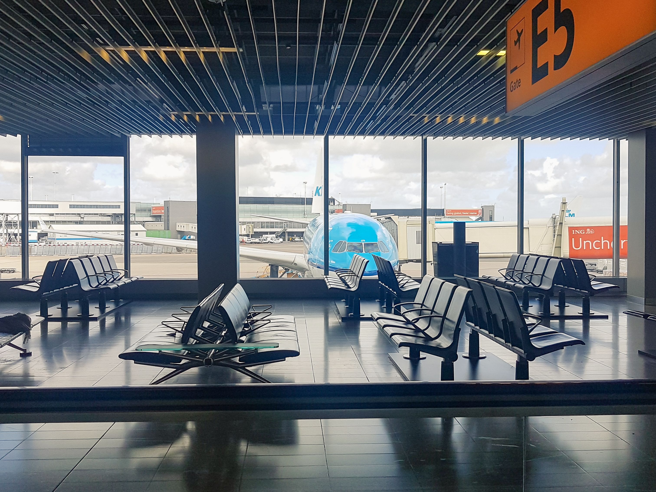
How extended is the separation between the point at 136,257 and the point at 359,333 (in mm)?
6025

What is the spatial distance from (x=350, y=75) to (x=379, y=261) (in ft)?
10.2

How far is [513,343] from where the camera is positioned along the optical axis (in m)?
4.43

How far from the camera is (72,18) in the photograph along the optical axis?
4855 millimetres

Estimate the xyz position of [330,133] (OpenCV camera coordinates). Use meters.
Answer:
(0.04, -2.18, 10.62)

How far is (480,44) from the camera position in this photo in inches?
210

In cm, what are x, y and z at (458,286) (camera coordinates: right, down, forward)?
(111, 35, 461)

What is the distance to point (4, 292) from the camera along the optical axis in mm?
10868

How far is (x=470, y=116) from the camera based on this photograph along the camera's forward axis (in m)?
8.56

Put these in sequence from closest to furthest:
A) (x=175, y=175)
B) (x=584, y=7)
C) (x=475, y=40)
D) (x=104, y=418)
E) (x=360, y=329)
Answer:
(x=104, y=418) < (x=584, y=7) < (x=475, y=40) < (x=360, y=329) < (x=175, y=175)

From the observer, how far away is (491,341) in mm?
6443

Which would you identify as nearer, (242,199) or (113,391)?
(113,391)

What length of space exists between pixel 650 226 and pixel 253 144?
298 inches

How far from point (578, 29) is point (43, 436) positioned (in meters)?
3.97

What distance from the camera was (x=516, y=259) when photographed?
10117 millimetres

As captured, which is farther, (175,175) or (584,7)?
(175,175)

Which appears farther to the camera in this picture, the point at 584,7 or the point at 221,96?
the point at 221,96

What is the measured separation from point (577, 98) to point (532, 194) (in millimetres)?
4037

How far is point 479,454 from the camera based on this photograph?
2.97 metres

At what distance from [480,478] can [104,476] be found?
186 cm

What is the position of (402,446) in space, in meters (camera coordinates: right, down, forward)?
(0.43, 1.15, 3.12)

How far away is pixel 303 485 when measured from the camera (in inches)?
104

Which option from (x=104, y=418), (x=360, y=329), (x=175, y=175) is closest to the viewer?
(x=104, y=418)
